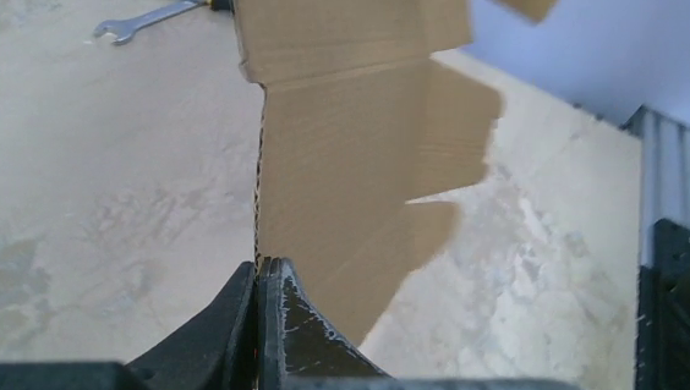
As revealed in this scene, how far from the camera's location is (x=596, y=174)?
587 mm

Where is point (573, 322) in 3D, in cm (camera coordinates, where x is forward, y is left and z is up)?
(45.2, -18.4, -10.3)

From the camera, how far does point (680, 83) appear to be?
657mm

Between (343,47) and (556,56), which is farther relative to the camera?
(556,56)

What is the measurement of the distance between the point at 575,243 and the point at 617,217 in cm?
7.5

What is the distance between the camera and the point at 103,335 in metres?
0.328

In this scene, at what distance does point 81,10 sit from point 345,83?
1.414 feet

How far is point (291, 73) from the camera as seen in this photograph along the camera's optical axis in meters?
0.180

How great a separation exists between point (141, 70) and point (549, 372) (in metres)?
0.437

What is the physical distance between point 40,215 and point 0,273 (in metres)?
0.051

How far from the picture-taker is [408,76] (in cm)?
27.6

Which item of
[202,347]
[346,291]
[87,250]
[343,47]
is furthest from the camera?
[87,250]

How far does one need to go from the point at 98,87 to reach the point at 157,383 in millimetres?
455

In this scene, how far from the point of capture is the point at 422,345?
1.300 feet

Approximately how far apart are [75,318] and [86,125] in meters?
0.177

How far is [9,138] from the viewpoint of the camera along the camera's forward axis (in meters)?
0.397

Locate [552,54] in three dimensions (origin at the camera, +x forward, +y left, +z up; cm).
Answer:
(68.9, -26.0, 17.9)

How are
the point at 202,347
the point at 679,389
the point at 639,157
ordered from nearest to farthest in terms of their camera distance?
1. the point at 202,347
2. the point at 679,389
3. the point at 639,157

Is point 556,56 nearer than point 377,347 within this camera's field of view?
No

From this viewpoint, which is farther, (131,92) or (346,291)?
(131,92)

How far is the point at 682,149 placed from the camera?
65.6 centimetres

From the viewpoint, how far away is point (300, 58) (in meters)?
0.185

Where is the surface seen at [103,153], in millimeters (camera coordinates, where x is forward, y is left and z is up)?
(415, 199, 34)
